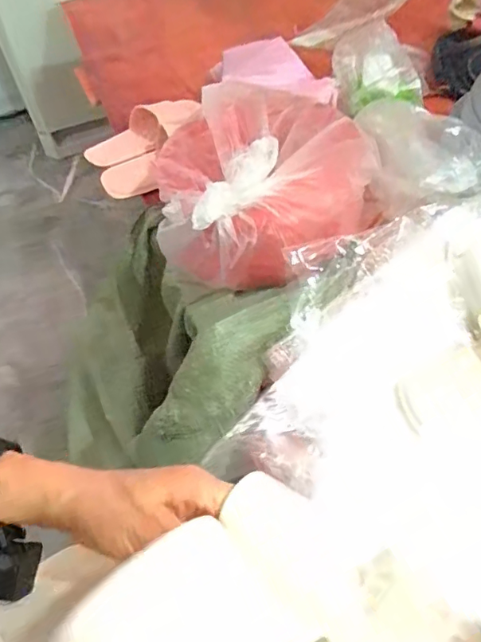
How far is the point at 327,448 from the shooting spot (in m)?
0.471

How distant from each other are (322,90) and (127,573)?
79.3 cm

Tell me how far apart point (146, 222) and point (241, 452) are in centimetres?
48.9

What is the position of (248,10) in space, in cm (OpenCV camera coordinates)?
(2.0, -76.0, 121.8)

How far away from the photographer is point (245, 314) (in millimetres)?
546

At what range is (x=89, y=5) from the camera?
1210 mm

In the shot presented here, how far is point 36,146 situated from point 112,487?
1836 millimetres

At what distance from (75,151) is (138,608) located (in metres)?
1.660

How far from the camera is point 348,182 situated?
0.578m

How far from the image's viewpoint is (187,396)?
0.541m

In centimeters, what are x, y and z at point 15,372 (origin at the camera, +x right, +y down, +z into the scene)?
(-54.1, 12.4, 119.7)

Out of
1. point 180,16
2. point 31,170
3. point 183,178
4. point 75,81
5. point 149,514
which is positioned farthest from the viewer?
point 31,170

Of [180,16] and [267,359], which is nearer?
[267,359]

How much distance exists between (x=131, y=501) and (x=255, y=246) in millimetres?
354

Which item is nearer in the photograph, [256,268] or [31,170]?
[256,268]

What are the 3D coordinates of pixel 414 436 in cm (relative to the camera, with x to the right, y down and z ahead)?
(17.4, 11.5, 49.8)

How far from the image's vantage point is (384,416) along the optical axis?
0.506m

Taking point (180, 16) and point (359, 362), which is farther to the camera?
point (180, 16)

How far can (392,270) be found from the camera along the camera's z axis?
0.569 meters

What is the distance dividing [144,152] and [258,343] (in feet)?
1.504

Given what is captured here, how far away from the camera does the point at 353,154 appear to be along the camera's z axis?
580 millimetres

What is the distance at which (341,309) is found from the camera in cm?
53.7

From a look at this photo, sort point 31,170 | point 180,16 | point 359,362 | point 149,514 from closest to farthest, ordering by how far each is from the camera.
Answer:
point 149,514, point 359,362, point 180,16, point 31,170
